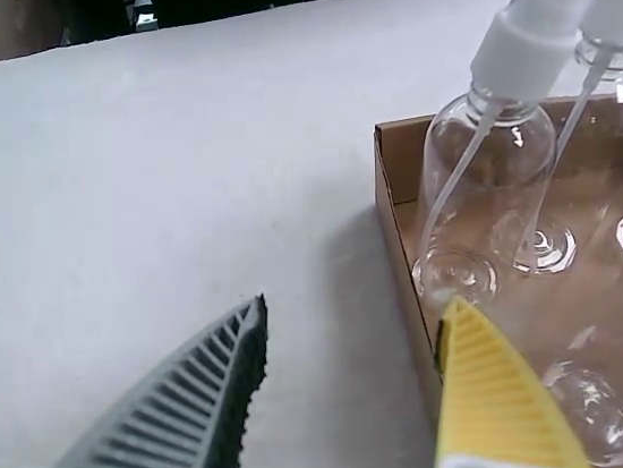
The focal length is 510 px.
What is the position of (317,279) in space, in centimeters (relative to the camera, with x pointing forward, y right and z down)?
(24.3, 0.3, 2.2)

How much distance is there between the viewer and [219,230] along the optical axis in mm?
267

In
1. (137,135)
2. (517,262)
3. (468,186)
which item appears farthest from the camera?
(137,135)

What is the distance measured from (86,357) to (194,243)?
0.241 feet

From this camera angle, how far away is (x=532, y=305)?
0.226 metres

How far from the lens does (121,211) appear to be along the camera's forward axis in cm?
28.3

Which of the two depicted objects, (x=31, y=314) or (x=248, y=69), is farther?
(x=248, y=69)

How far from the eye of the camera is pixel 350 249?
0.252m

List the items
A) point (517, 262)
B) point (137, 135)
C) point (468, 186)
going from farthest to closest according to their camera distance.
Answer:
1. point (137, 135)
2. point (517, 262)
3. point (468, 186)

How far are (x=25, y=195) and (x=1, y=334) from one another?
0.095 meters

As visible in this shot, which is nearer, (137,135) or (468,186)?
(468,186)

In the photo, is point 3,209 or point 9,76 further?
point 9,76

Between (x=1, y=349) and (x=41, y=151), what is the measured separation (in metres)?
0.142

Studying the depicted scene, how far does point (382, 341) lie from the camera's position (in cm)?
21.9

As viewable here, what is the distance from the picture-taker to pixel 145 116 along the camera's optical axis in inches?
13.29

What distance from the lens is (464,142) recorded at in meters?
0.177

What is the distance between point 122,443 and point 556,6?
14.7 cm

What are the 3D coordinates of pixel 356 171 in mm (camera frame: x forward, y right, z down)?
(287, 25, -35)

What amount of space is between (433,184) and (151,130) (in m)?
0.206

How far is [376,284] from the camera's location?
0.238 m

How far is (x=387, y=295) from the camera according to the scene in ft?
0.766

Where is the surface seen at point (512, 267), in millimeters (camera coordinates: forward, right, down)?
(237, 92, 16)
